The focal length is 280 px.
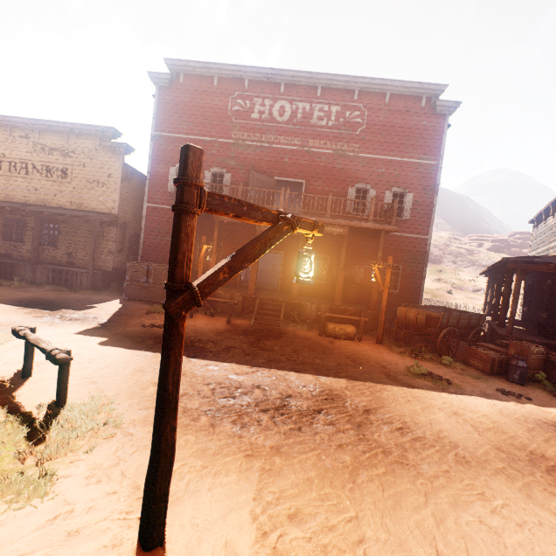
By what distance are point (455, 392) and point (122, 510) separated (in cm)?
708

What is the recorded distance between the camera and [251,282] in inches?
512

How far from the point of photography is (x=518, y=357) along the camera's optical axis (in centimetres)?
796

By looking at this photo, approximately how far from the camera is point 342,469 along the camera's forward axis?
12.0ft

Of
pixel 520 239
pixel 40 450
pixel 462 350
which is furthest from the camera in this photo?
pixel 520 239

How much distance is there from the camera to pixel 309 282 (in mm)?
3100

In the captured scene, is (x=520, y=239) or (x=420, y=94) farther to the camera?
(x=520, y=239)

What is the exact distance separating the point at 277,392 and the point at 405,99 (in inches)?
655

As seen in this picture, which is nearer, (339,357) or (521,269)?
(339,357)

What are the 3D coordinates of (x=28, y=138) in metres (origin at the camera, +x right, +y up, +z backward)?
(-14.22, 7.94, -16.00)

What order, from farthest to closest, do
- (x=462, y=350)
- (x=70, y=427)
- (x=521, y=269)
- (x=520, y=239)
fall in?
(x=520, y=239) > (x=462, y=350) > (x=521, y=269) > (x=70, y=427)

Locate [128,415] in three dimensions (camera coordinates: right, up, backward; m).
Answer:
(-2.27, -2.09, -4.25)

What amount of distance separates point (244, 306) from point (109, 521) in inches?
420

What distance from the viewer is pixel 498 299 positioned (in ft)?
46.6

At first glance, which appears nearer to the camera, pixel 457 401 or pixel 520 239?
pixel 457 401

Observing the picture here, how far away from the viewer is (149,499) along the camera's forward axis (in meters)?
2.35

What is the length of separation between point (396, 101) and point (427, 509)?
17586 mm

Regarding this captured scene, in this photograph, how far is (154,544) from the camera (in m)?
2.39

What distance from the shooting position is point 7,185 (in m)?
16.2

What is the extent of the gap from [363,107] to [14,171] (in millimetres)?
20019

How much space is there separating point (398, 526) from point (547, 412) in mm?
5902

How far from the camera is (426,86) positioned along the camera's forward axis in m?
14.6

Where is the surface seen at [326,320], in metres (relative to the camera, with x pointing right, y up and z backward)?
(2.22, -1.94, -12.76)
